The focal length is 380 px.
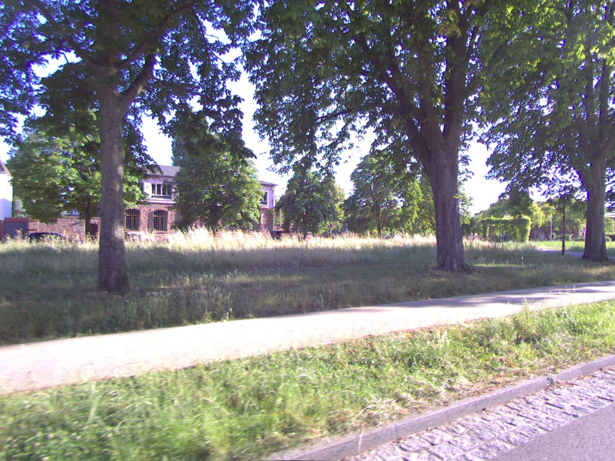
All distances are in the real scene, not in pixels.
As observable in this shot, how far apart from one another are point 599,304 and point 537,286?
2828 millimetres

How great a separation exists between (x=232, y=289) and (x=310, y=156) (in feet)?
20.8

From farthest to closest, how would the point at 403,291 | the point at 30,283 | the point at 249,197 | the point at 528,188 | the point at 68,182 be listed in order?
the point at 249,197, the point at 68,182, the point at 528,188, the point at 403,291, the point at 30,283

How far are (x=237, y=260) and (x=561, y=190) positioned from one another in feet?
63.4

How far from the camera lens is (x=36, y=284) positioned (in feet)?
24.0

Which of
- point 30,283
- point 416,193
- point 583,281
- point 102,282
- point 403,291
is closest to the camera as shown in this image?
point 102,282

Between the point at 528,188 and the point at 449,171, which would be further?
the point at 528,188

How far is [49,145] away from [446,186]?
2587 centimetres

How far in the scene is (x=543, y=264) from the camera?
570 inches

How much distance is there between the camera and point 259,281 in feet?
28.8

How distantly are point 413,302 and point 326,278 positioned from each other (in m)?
2.44

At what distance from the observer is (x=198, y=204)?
31.2 meters

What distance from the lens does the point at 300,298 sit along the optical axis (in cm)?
739

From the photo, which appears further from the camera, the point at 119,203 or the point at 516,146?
the point at 516,146

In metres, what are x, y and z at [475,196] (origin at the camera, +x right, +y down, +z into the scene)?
(20.82, -4.11, 47.92)

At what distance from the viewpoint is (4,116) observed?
8530 mm

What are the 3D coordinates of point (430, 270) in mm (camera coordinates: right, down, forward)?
(3676, 1157, 11509)

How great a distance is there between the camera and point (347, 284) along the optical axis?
29.0ft

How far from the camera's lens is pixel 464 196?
4694 centimetres

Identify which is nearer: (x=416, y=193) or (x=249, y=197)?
(x=249, y=197)

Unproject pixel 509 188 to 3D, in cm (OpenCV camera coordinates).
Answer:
(1027, -205, 1973)

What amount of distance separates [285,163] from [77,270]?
9.10 m

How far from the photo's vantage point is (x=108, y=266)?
6.84 metres
